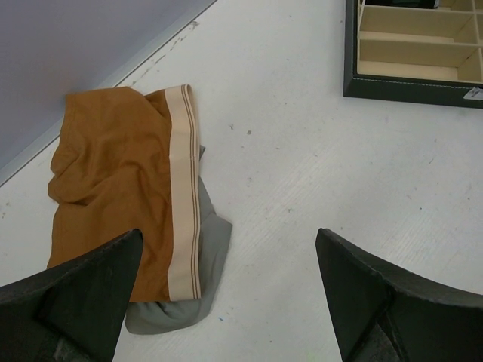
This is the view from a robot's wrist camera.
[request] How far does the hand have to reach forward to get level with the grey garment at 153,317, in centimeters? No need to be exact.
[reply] 3
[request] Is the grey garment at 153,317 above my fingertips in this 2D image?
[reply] no
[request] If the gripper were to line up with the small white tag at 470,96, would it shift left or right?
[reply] right
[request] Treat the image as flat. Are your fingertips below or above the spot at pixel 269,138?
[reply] below
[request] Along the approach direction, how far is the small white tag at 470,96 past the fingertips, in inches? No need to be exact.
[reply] 11
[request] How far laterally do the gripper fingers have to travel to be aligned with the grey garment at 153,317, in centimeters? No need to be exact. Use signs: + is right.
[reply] -10
